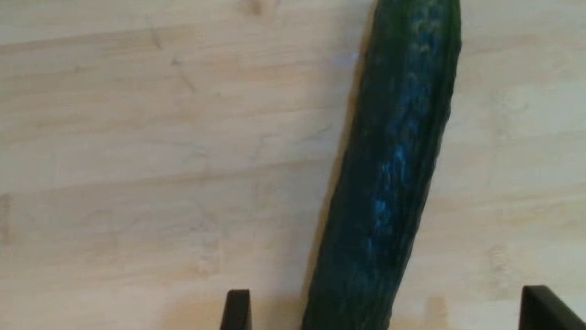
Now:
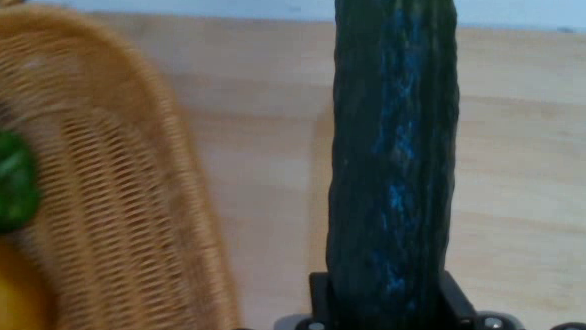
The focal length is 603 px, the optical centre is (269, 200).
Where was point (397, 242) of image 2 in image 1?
moved
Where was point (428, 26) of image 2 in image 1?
moved
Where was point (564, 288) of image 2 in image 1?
[229, 251]
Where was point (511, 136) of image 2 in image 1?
[135, 82]
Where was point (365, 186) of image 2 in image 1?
moved
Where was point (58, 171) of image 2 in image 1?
out of view
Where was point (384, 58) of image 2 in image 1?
moved
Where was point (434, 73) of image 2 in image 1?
moved
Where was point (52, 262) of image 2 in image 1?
out of view
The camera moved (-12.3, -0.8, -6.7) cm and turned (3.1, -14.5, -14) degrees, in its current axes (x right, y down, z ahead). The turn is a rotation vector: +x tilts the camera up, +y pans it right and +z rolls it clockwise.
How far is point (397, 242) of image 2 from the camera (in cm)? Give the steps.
Match in image 1: it moved, so can't triangulate
Depth by eye ≈ 15.2 cm
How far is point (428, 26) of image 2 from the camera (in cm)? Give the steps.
Match in image 1: it moved, so can't triangulate
Depth by eye ≈ 14.8 cm
